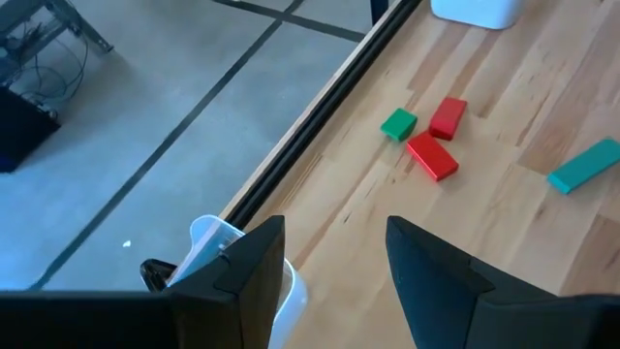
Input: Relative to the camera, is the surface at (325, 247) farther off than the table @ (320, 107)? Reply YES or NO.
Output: NO
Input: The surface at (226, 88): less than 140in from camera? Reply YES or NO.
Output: YES
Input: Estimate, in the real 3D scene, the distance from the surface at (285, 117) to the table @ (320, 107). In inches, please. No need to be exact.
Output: 48in
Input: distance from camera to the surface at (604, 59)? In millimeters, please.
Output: 381mm
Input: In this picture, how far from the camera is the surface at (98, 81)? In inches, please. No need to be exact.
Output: 92in
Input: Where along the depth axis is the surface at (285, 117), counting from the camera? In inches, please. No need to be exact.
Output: 65in
